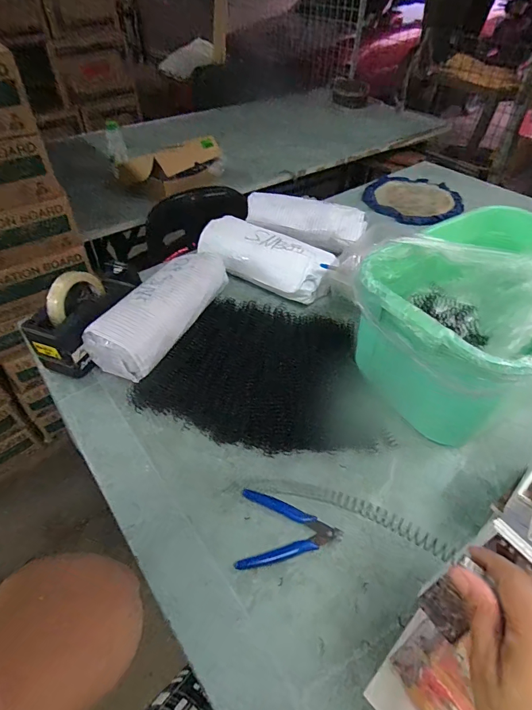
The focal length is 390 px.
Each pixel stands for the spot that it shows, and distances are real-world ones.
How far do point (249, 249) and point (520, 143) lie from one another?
2033 millimetres

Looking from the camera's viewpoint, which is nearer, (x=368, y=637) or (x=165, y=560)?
(x=368, y=637)

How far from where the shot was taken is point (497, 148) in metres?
2.024

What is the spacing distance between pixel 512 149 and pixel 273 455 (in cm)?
230.6

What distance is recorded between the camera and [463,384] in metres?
0.431

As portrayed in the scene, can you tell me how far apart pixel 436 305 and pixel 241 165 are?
1187 millimetres

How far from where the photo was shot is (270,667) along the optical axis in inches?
14.52

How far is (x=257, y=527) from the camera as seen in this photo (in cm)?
45.3

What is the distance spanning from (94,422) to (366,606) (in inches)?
16.75

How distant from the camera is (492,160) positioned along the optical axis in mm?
2054

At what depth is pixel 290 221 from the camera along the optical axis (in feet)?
2.773

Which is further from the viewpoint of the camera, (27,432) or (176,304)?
(27,432)

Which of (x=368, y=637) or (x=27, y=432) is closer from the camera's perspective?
(x=368, y=637)

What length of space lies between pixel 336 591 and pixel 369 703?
0.090 meters

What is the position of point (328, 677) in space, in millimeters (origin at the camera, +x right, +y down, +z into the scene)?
(59, 301, 361)

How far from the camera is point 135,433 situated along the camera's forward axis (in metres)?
0.556

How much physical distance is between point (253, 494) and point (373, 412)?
208 millimetres

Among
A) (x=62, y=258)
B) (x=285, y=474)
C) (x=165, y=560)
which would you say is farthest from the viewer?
(x=62, y=258)

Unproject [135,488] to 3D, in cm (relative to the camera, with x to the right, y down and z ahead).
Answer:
(-16.8, 17.3, 50.1)

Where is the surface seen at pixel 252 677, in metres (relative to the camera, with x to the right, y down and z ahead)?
(-0.013, 0.303, 0.364)

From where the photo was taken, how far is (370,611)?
39.5 cm

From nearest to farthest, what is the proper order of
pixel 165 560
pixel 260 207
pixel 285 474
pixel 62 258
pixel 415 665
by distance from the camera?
pixel 415 665, pixel 165 560, pixel 285 474, pixel 260 207, pixel 62 258

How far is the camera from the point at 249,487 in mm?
485
